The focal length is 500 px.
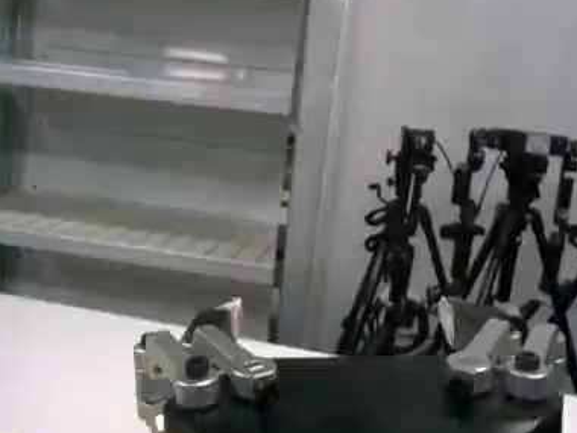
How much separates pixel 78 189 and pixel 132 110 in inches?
11.59

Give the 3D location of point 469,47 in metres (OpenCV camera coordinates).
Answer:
(0.540, -0.500, 1.439)

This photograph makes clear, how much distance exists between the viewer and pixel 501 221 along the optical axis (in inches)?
44.40

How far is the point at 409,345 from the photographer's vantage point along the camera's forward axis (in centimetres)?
117.7

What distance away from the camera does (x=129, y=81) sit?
107.3 centimetres

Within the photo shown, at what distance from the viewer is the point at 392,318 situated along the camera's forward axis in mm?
1063

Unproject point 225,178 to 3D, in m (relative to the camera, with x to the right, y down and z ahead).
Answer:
(-0.175, -0.108, 1.453)

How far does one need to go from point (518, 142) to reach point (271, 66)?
70.0 cm

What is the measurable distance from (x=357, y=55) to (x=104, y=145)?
0.787 meters

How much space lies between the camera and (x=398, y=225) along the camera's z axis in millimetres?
1109

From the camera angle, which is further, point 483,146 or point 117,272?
point 117,272

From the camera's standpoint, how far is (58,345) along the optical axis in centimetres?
56.6

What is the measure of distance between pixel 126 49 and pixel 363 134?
726mm

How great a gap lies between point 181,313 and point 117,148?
0.516 meters

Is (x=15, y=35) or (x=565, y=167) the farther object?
(x=15, y=35)

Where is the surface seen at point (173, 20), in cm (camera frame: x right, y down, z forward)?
(-32.1, -55.3, 144.0)

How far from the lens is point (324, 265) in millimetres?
1536

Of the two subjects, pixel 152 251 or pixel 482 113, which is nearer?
pixel 152 251

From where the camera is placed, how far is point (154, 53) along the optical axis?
1464mm

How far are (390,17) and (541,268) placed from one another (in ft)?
2.744

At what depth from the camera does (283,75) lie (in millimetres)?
1411
